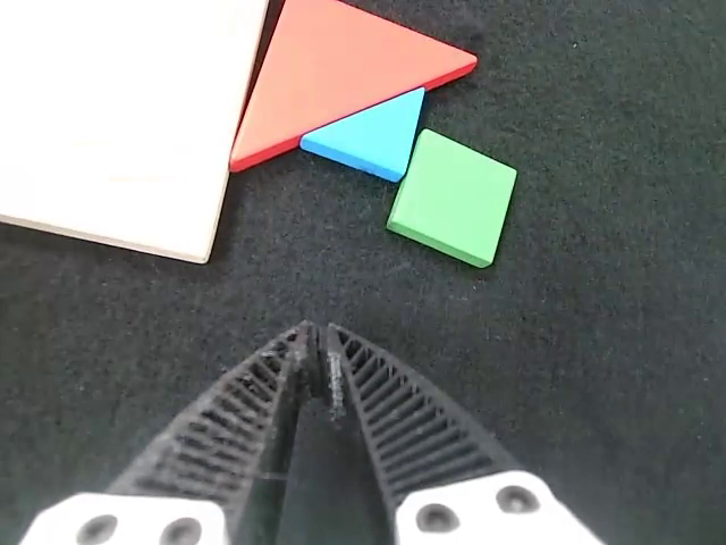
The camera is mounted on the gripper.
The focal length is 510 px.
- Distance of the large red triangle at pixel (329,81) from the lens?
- Around 0.169 m
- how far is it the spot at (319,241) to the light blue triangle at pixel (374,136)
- Around 0.039 m
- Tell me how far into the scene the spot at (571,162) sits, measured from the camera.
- Around 0.189 m
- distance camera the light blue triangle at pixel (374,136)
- Around 0.167 m
